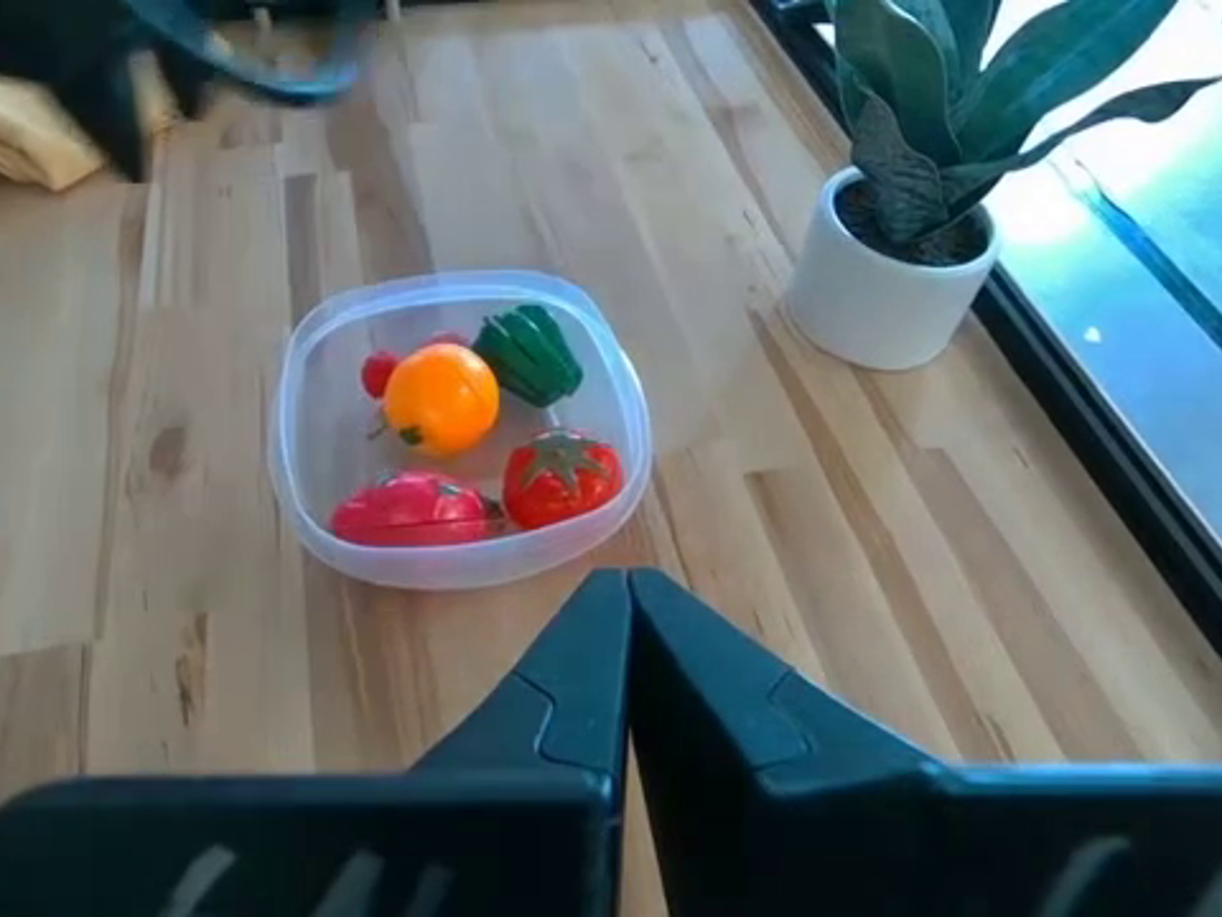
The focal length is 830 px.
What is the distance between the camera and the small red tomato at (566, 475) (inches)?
The camera is 14.9 inches from the small red tomato at (566, 475).
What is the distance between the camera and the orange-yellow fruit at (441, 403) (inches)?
The camera is 15.9 inches from the orange-yellow fruit at (441, 403).
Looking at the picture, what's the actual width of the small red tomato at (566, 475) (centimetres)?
I'd put it at 5.8 centimetres.
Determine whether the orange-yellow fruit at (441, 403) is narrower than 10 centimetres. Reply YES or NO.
YES.
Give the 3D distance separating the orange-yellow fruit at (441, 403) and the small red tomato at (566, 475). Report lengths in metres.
My estimate is 0.073 metres.
